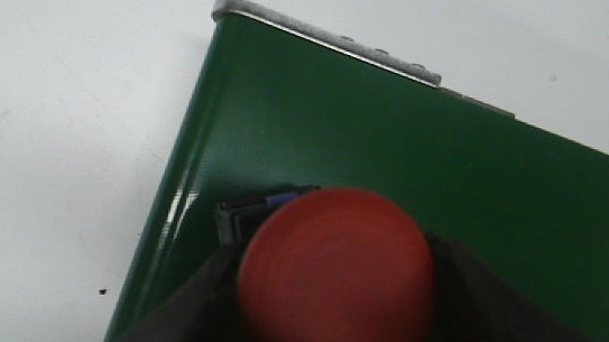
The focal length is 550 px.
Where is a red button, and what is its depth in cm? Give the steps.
Pixel: (337, 287)
Edge pixels: (238, 293), (433, 293)
Size in the image = 433 − 238 = 195 px
Actual size ≈ 3.9 cm
Distance from the camera = focal length × actual size / size in the image = 550 × 3.9 / 195 = 11.0 cm
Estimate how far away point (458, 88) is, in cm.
27.5
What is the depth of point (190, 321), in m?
0.087
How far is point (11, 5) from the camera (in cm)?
22.7
